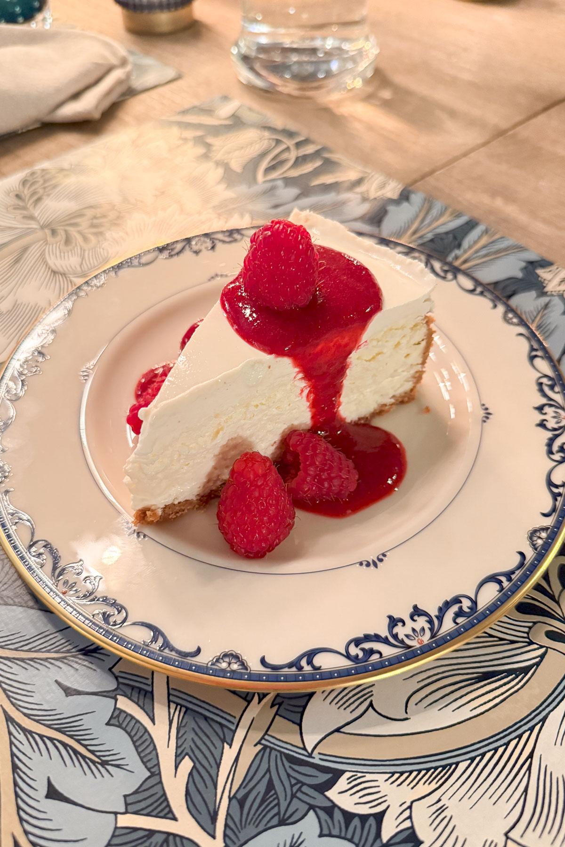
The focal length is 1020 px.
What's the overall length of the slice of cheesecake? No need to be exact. The longest measurement of the slice of cheesecake is around 4 inches.
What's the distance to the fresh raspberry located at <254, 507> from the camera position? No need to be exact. The depth of the fresh raspberry located at <254, 507> is 10 inches.
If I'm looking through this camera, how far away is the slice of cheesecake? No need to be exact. The slice of cheesecake lies at roughly 11 inches from the camera.
